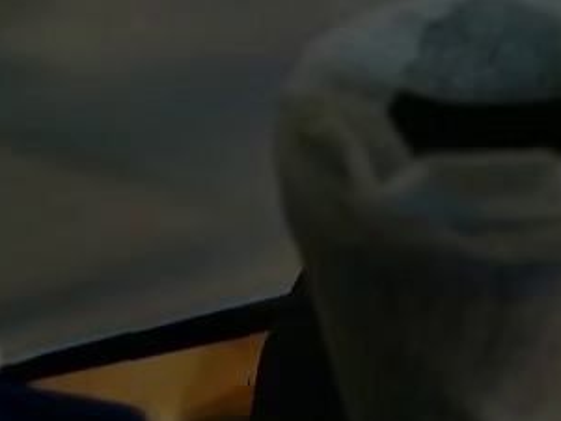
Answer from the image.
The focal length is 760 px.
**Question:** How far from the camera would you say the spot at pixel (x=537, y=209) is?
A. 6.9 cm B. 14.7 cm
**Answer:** A.

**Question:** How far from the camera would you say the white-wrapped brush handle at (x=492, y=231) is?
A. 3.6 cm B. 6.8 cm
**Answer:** B.

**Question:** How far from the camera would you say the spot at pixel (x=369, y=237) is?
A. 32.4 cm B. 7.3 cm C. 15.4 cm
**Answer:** B.

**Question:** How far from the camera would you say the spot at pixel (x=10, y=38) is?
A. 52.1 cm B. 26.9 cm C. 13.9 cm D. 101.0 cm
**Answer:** B.

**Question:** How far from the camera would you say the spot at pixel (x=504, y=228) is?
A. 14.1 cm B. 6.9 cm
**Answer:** B.

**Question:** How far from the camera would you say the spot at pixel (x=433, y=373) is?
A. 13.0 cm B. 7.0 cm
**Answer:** B.

